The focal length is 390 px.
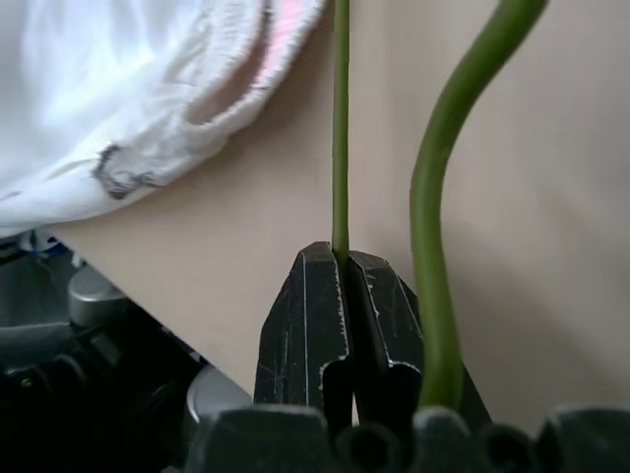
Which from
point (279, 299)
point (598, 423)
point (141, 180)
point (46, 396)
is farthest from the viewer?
point (46, 396)

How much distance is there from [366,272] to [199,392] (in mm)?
301

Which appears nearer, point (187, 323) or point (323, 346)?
point (323, 346)

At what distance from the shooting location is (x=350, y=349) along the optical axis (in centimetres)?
6.0

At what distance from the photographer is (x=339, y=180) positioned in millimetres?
91

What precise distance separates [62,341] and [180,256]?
0.255 m

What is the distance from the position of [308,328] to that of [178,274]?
0.153 metres

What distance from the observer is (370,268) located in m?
0.076

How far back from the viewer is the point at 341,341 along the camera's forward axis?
61mm

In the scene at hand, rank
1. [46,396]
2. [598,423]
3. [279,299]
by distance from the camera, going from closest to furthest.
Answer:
[598,423]
[279,299]
[46,396]

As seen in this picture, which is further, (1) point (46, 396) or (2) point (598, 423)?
(1) point (46, 396)

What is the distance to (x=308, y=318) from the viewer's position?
2.52 inches

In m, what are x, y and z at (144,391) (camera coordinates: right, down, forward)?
(-0.147, 0.138, 0.343)

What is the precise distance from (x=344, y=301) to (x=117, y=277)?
201mm

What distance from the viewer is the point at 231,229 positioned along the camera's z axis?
17.7 cm

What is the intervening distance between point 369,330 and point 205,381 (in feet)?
1.009

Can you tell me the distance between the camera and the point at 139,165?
0.523ft

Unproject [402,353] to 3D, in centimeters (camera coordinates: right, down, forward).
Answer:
(1.4, 1.8, 6.0)

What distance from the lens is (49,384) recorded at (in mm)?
321

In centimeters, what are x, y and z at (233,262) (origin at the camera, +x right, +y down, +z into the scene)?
(-3.5, 1.2, 17.8)

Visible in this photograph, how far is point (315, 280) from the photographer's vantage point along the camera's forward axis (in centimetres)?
7.2

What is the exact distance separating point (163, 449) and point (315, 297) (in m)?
0.348
